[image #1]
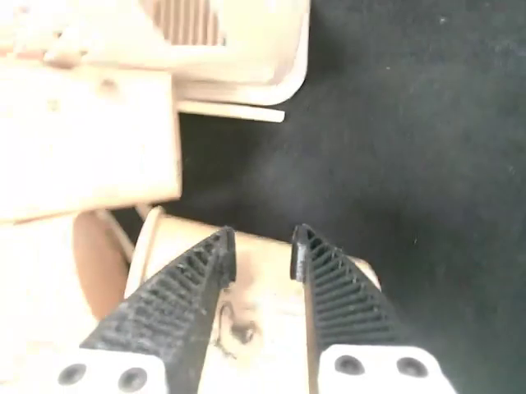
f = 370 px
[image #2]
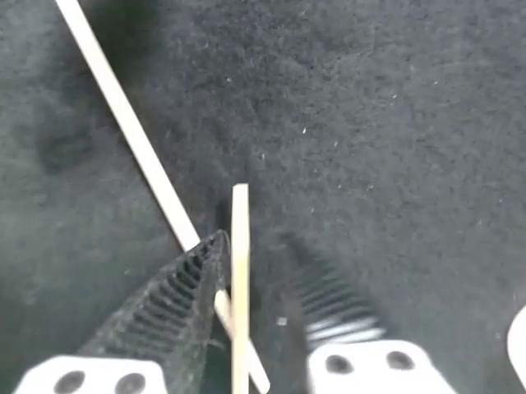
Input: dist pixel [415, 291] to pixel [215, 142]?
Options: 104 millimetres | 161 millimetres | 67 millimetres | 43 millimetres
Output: 104 millimetres
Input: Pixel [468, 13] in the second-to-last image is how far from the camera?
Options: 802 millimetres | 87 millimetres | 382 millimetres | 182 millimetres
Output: 182 millimetres
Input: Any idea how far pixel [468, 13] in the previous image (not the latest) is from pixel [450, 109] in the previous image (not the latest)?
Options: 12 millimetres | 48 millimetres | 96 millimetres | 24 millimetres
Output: 48 millimetres
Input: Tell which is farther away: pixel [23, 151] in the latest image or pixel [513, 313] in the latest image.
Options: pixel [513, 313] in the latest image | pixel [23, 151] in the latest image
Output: pixel [513, 313] in the latest image
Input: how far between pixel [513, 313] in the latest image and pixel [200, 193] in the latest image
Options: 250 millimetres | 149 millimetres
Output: 149 millimetres
